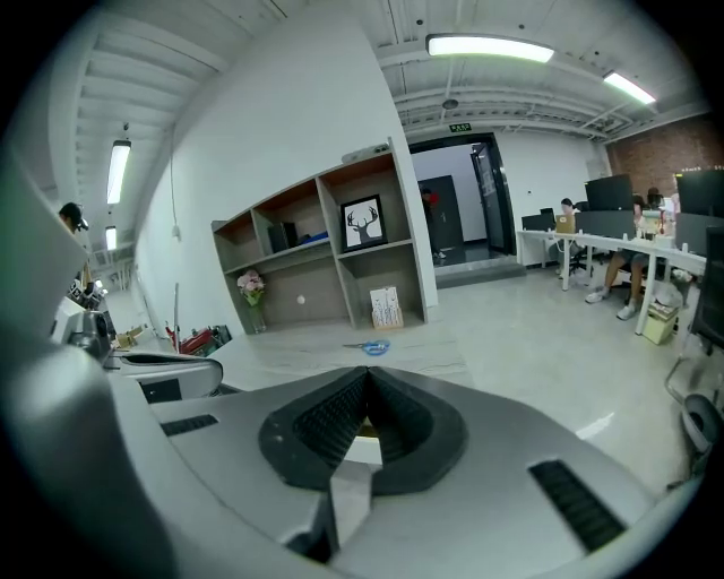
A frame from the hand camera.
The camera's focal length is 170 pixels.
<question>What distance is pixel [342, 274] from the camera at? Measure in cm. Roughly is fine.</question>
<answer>57cm</answer>
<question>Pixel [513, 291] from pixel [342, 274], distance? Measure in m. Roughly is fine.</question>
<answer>2.47m</answer>
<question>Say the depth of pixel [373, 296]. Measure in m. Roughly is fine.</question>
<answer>0.59m</answer>
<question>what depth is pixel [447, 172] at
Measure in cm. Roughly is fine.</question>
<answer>325cm</answer>
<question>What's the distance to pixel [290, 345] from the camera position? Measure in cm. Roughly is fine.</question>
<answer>59cm</answer>
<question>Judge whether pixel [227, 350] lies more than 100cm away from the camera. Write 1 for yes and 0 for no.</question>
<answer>0</answer>
